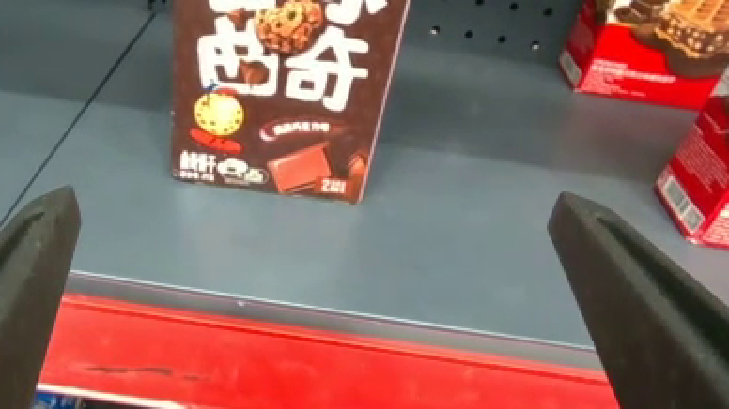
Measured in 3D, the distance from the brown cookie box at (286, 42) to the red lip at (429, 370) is 14.0 centimetres.
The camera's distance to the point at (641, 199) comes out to 34.7 centimetres.
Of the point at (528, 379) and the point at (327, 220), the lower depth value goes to the point at (528, 379).
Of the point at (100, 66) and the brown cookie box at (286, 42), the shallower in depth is the brown cookie box at (286, 42).
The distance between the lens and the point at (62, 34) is 39.2 centimetres.
